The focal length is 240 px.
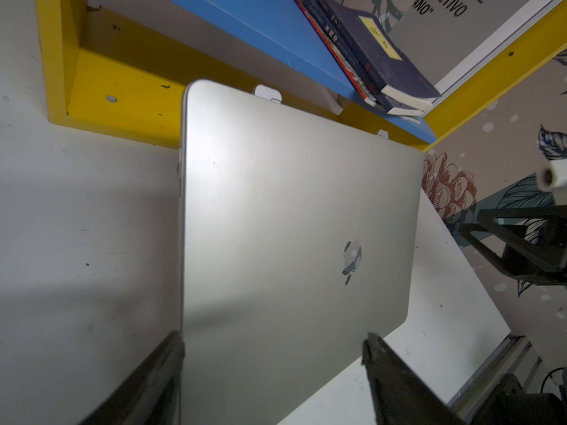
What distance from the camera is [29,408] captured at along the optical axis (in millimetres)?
127

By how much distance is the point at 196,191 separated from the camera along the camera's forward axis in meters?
0.114

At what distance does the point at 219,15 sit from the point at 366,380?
0.344m

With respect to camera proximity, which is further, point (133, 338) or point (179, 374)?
point (133, 338)

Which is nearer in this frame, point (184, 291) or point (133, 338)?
point (184, 291)

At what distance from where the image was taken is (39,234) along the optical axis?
6.45 inches

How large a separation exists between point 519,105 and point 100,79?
87.7 centimetres

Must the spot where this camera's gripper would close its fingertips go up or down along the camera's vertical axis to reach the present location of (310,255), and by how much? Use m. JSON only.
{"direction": "up", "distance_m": 0.019}

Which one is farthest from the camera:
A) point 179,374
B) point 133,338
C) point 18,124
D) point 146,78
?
point 146,78

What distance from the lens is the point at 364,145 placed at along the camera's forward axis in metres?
0.208

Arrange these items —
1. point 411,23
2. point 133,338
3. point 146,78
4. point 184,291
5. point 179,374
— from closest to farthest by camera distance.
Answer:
point 179,374
point 184,291
point 133,338
point 146,78
point 411,23

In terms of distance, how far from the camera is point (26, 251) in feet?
0.510

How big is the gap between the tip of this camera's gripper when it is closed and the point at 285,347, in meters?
0.088

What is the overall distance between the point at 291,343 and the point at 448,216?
2.419ft

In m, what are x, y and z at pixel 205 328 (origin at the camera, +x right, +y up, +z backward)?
(-0.042, -0.058, -0.128)

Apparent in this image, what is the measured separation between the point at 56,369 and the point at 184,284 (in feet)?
0.341

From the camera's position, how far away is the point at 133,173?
0.225 metres

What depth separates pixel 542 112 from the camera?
0.584m

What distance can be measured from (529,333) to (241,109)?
829 millimetres

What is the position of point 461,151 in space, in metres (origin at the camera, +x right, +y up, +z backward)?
(0.515, 0.167, -0.705)

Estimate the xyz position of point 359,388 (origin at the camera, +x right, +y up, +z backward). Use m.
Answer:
(0.078, -0.171, -0.254)

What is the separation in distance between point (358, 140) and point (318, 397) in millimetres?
220

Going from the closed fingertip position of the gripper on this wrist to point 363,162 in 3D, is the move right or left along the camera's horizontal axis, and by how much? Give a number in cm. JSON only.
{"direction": "right", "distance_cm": 7.3}

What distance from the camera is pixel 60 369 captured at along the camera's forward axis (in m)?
0.140

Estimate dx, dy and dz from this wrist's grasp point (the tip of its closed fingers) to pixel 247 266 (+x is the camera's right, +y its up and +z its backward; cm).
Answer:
(-1.8, 1.9, -4.5)

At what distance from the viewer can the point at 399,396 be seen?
72 millimetres

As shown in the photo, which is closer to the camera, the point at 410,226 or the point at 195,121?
the point at 195,121
